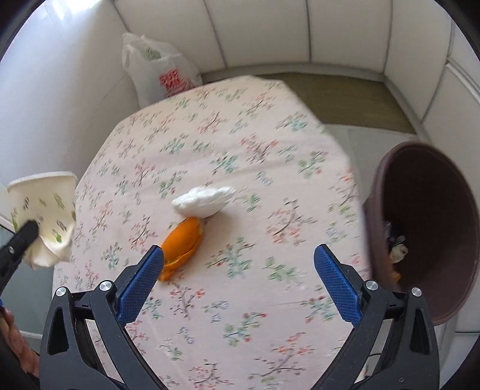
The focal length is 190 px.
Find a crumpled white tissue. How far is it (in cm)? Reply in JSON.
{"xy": [204, 201], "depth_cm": 19.6}
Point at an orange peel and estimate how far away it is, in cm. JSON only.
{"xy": [183, 243], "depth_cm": 19.7}
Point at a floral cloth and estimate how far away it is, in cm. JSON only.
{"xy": [240, 144], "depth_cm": 26.7}
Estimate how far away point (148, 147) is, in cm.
31.9
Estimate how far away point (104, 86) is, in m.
0.491
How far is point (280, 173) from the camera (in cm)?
23.2
